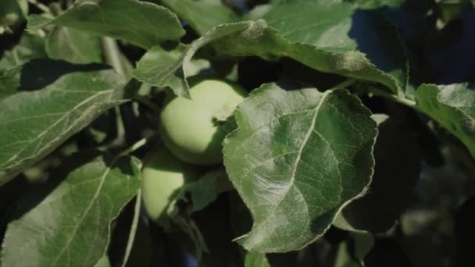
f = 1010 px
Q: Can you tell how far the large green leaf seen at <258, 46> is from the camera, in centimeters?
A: 47.1 cm.
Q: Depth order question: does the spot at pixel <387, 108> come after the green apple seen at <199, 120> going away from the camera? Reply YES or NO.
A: YES.
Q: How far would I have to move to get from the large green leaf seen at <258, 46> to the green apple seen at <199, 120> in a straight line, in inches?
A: 1.7 in.
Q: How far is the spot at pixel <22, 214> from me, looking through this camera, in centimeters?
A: 50.8 cm.
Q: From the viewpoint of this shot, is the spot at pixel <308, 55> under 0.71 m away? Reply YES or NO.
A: YES.
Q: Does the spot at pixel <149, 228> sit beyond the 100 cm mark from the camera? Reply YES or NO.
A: NO.
